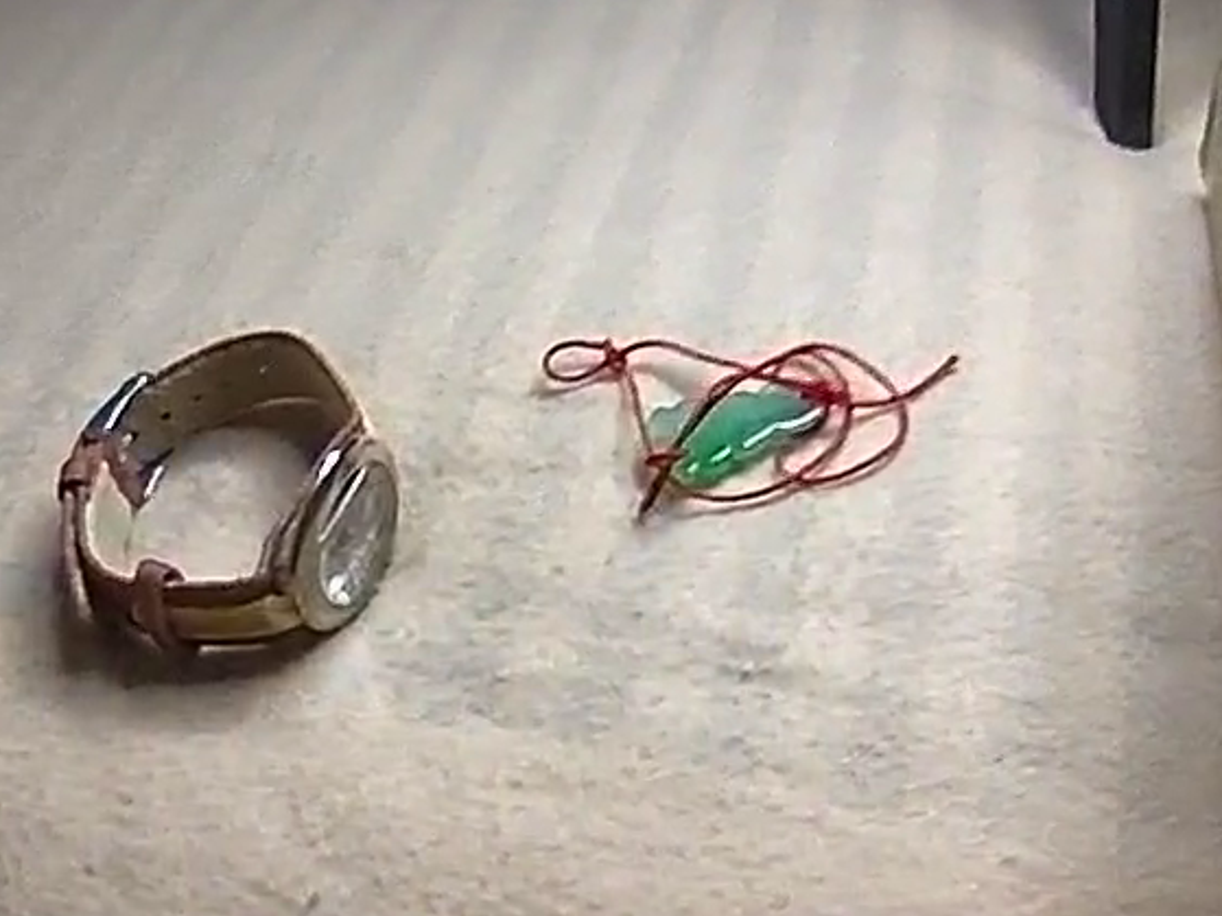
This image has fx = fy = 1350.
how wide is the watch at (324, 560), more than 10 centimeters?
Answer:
No
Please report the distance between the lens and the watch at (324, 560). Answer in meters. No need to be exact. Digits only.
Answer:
0.21
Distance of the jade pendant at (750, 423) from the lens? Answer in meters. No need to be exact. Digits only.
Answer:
0.23
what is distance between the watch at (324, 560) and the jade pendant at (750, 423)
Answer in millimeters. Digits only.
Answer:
77
